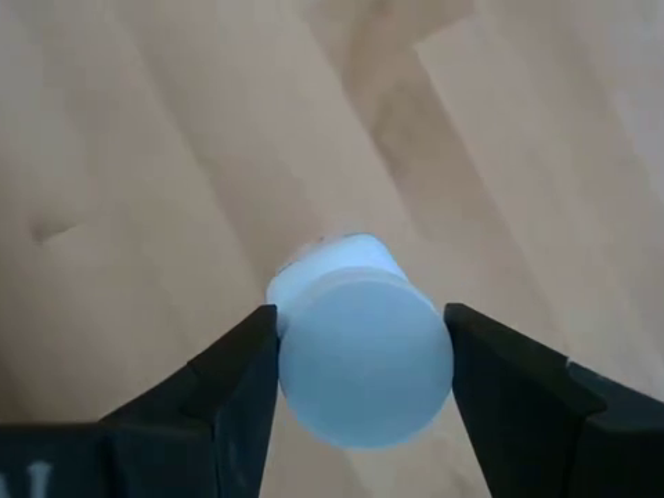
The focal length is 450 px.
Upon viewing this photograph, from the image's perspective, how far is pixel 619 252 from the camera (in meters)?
0.27

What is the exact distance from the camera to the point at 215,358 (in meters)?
0.07

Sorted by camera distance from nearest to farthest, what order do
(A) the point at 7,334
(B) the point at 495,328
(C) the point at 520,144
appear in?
(B) the point at 495,328, (A) the point at 7,334, (C) the point at 520,144

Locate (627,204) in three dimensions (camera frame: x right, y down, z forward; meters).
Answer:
(0.177, -0.027, 0.271)

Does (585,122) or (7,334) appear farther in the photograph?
(585,122)

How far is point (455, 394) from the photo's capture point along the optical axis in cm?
9.3

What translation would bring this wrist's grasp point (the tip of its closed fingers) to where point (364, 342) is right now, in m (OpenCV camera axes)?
(-0.001, 0.001, -0.014)

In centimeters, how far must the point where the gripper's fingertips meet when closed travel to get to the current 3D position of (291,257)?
14.3

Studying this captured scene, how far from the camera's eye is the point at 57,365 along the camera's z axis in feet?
0.76

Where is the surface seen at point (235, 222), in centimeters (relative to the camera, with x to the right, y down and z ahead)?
(-5.3, -1.5, 24.6)

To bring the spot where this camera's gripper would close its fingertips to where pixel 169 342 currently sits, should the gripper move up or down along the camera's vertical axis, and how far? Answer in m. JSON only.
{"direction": "down", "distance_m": 0.032}

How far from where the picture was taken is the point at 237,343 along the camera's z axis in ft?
0.26

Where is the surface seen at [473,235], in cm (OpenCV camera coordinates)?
(8.1, -0.8, 26.0)

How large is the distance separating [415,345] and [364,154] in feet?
0.58

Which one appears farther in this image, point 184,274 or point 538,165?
point 538,165

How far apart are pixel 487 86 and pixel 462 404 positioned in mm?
224

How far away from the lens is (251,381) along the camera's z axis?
7.6cm

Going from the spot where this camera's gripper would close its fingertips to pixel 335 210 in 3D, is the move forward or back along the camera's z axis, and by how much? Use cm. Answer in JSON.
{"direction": "forward", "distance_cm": 14.3}

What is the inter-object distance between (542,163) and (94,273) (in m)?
0.26

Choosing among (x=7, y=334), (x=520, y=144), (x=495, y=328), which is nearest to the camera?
(x=495, y=328)

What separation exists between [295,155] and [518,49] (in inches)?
5.82

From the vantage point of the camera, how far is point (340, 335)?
95 mm

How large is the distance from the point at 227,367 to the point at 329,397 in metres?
0.03

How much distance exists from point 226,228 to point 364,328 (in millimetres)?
166

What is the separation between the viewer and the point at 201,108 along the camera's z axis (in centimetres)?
24.6

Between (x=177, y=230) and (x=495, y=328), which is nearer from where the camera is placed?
(x=495, y=328)

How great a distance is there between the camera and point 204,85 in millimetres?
247
